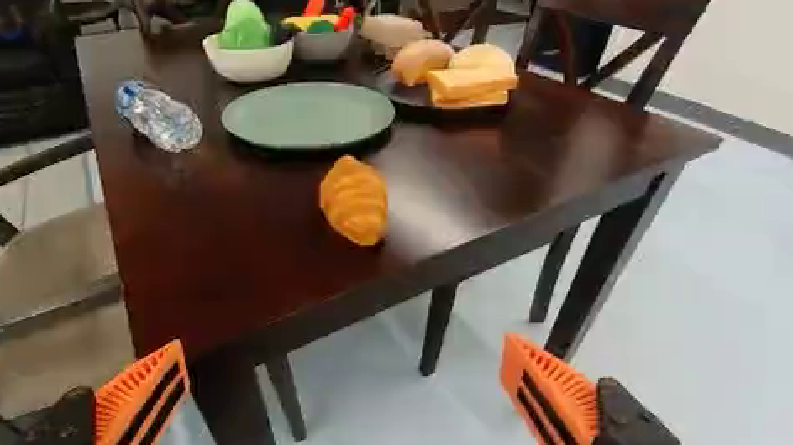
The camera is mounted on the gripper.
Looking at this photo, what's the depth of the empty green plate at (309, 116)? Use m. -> It's roughly 0.610 m from the lens.
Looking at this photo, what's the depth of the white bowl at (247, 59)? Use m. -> It's roughly 0.698 m from the lens.
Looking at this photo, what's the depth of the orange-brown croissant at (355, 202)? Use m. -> It's roughly 0.376 m from the lens.
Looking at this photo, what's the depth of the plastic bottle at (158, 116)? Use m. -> It's roughly 0.500 m from the lens.
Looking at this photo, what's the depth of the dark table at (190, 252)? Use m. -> It's roughly 0.376 m from the lens.
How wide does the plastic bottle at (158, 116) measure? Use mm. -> The plastic bottle at (158, 116): about 63 mm.
